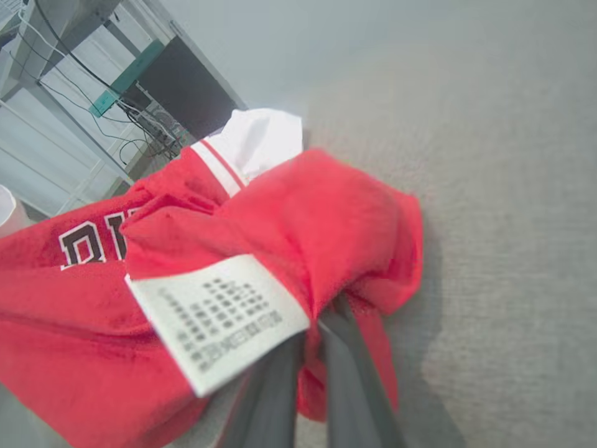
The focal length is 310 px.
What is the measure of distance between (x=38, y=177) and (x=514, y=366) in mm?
2677

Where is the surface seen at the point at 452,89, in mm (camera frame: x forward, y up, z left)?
(174, 75, -86)

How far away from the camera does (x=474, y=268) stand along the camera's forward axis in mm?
107

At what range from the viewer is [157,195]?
22.0cm

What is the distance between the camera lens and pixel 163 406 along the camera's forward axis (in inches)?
5.25

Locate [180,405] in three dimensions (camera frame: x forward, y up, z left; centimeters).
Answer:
(13.6, -8.3, 5.4)

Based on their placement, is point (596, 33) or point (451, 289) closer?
point (451, 289)

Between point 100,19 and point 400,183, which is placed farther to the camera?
point 100,19

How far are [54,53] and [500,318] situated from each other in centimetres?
147.5

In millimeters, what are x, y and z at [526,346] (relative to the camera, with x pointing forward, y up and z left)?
(85, -36, -67)

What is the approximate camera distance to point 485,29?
196 millimetres

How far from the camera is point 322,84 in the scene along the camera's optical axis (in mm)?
302

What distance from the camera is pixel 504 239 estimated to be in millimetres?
107

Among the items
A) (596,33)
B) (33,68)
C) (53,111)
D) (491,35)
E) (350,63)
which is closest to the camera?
(596,33)

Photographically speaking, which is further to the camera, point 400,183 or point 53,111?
point 53,111

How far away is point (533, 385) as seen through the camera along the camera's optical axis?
79mm

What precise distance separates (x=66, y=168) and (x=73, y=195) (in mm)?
189

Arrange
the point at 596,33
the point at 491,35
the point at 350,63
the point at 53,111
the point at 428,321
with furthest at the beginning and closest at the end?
1. the point at 53,111
2. the point at 350,63
3. the point at 491,35
4. the point at 596,33
5. the point at 428,321

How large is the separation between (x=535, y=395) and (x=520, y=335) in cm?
1.7

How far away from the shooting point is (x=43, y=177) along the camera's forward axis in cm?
208.2

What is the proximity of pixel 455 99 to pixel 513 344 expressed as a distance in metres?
0.132

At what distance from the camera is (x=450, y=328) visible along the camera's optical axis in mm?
101

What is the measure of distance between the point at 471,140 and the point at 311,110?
0.528 feet
